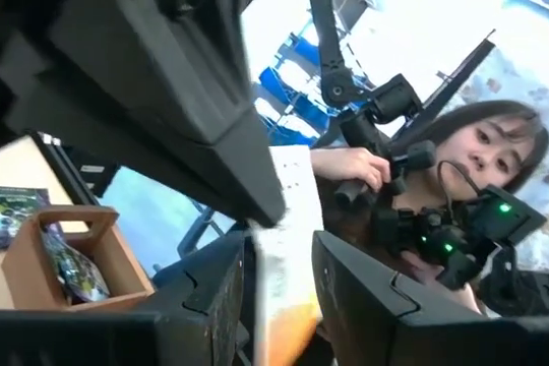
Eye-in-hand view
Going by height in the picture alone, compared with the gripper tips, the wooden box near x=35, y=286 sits lower.
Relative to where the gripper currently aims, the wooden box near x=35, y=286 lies 15.1 cm left and 8.7 cm down.
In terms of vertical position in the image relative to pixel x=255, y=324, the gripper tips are further up.
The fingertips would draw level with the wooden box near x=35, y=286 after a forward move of 9.1 cm.
